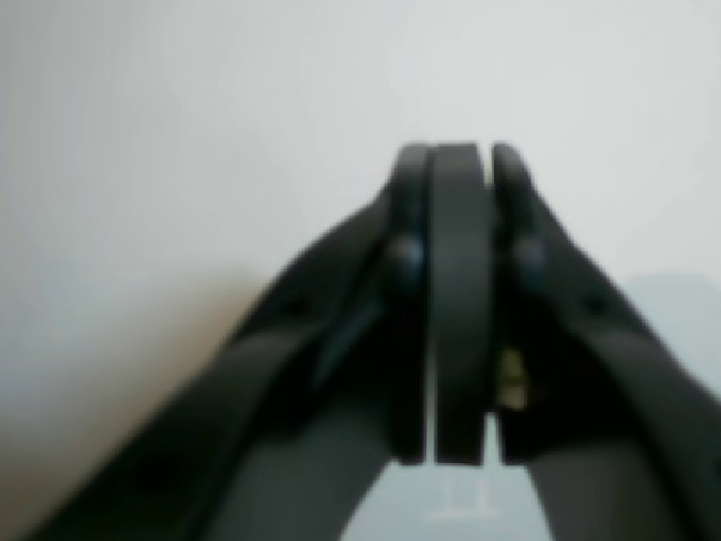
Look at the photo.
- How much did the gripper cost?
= Can't tell from the photo.
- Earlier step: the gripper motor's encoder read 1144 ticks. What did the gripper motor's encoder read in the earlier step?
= It read 1144 ticks.
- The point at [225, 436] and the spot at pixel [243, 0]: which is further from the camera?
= spot at pixel [243, 0]
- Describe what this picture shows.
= A blurry close view of dark gripper fingers meeting near the middle, in front of a pale, mostly plain background.
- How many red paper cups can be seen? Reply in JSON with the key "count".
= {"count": 0}
